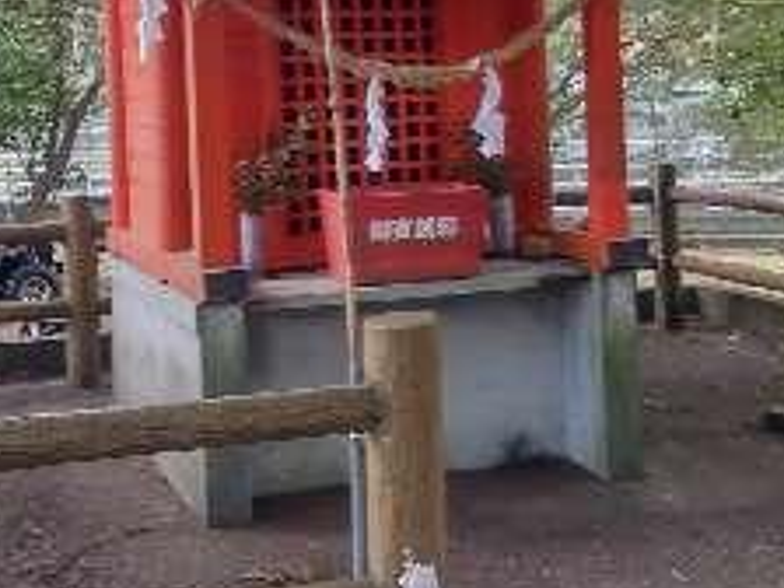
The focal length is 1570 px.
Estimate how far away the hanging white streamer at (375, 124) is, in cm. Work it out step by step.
Opposite edges: (377, 76), (377, 173)
Real size ≈ 35.0 cm
Apparent size = 173 − 76 = 97 px
Distance from the camera = focal length × real size ÷ apparent size = 1570 × 35.0 ÷ 97 = 566.5 cm
